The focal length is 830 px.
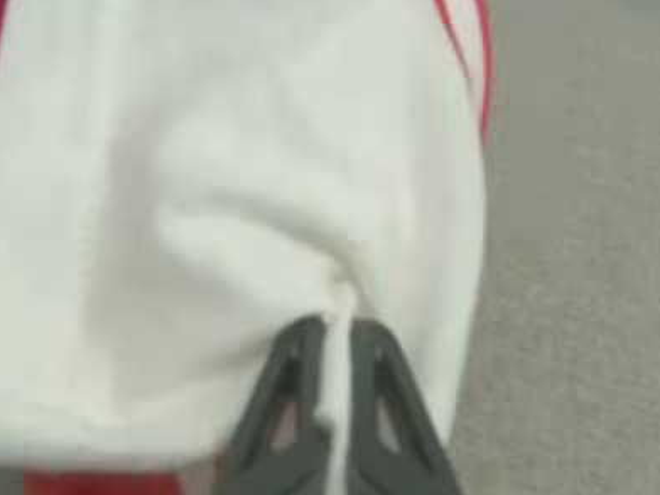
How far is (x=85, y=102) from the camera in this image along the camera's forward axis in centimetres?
11.4

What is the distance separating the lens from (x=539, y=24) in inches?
11.34

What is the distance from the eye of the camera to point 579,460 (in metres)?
0.178

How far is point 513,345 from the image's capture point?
0.191 meters

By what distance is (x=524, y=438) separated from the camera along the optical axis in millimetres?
177

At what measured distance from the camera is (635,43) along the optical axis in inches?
11.89

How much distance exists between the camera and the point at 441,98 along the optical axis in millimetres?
124

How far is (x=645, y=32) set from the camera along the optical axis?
31.0cm

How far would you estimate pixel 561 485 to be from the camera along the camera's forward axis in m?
0.173

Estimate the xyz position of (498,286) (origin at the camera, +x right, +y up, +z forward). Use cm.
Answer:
(4.1, -1.0, 20.1)
